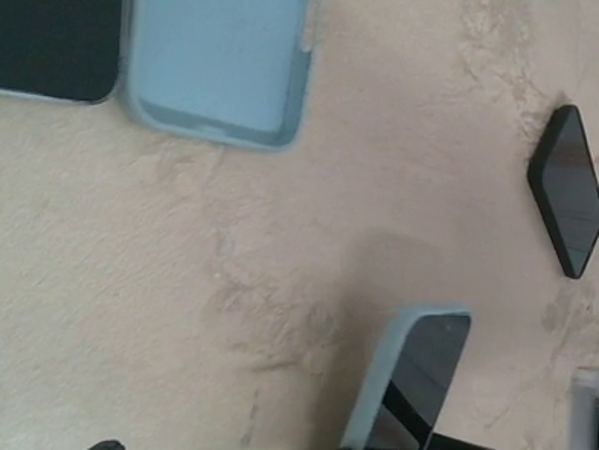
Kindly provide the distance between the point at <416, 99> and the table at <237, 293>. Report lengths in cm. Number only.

14.1

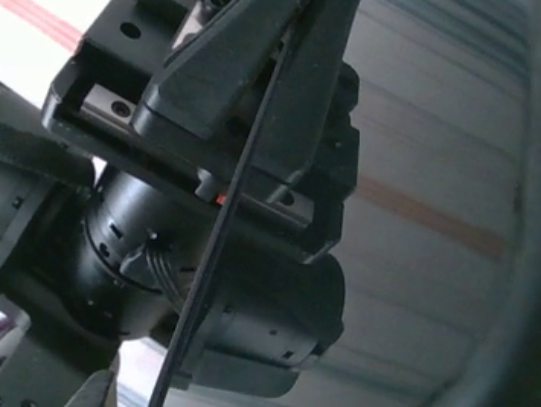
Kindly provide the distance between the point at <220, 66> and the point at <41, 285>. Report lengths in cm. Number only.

14.0

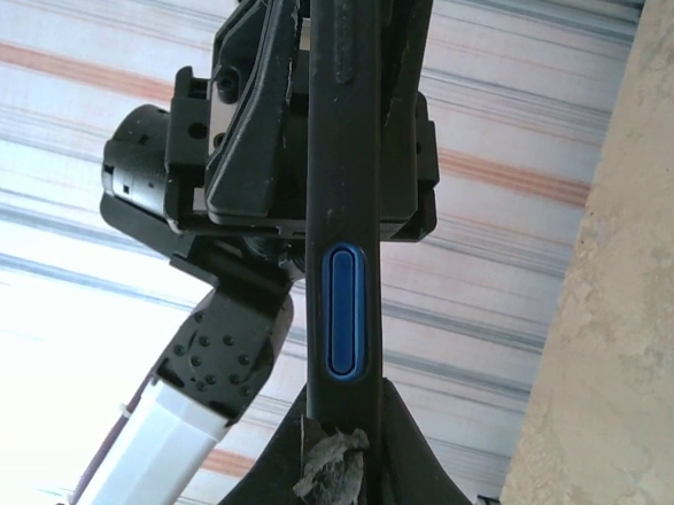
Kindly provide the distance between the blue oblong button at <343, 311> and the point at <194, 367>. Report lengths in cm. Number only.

23.0

